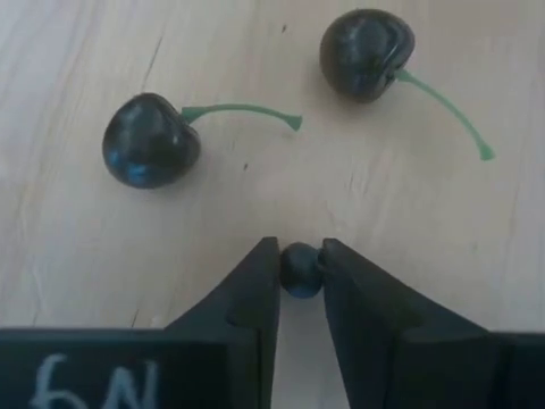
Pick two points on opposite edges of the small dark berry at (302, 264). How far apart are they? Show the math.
Physical size ≈ 1.5 cm
Endpoints: (302, 243), (302, 298)
Apparent size = 298 - 243 = 55 px
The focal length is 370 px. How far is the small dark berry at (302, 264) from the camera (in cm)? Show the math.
Distance = focal length * physical size / apparent size = 370 * 1.5 / 55 = 10.1 cm
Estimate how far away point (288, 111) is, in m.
0.108
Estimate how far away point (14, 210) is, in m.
0.104
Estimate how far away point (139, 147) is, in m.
0.092
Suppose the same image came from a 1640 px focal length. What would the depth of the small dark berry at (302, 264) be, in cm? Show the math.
Distance = focal length * physical size / apparent size = 1640 * 1.5 / 55 = 44.7 cm
